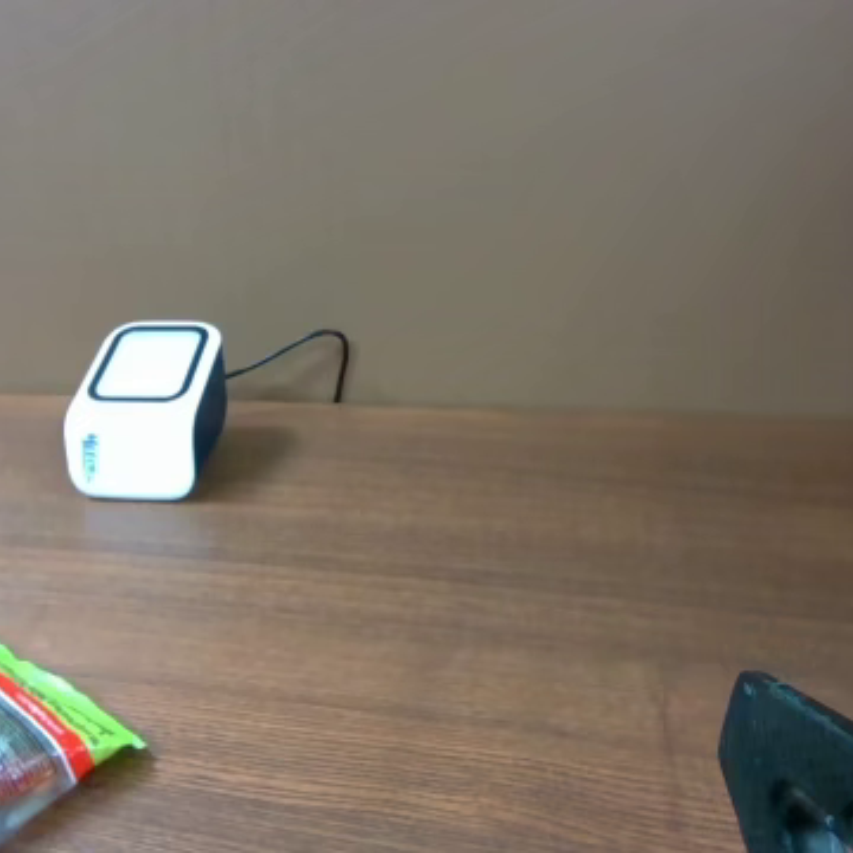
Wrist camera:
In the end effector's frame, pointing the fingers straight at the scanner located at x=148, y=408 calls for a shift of 13.6 cm left and 12.7 cm down.
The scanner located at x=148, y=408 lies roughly 42.8 cm from the fingertips.
